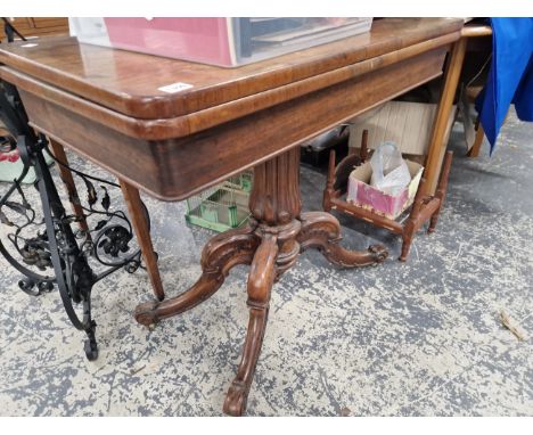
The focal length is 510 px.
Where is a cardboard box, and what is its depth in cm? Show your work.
Pixel: (378, 196)
Endpoints: (347, 191), (416, 191)
Size in the image = 416 - 347 = 69 px
Real size ≈ 20.8 cm
Depth = focal length × real size / size in the image = 510 × 20.8 / 69 = 153.7 cm
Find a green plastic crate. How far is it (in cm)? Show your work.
Pixel: (222, 204)
Endpoints: (188, 222), (252, 183)
Size in the image = √((252 - 188)² + (222 - 183)²) = 75 px
Real size ≈ 24.4 cm
Depth = focal length × real size / size in the image = 510 × 24.4 / 75 = 165.9 cm
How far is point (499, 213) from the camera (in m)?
1.756
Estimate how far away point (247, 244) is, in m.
1.267
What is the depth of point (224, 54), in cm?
80.2
